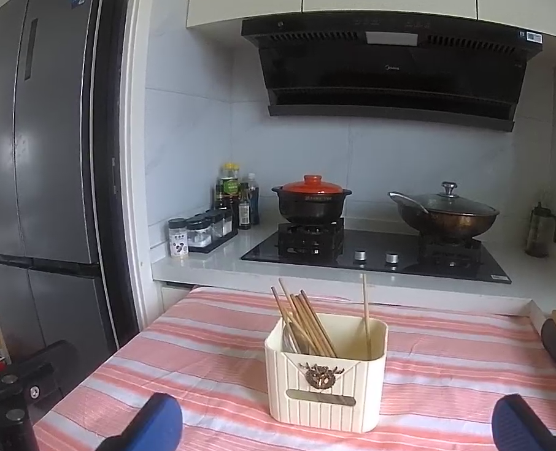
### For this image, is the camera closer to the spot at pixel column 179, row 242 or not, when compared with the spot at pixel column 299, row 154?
yes

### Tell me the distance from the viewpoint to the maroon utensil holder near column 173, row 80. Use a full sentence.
I can't find the maroon utensil holder in this picture.

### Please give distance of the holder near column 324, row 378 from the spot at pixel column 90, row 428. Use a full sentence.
As the crow flies, the holder near column 324, row 378 to the spot at pixel column 90, row 428 is 37.1 cm.

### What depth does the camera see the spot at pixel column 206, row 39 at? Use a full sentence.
The distance from the camera to the spot at pixel column 206, row 39 is 123.0 cm.

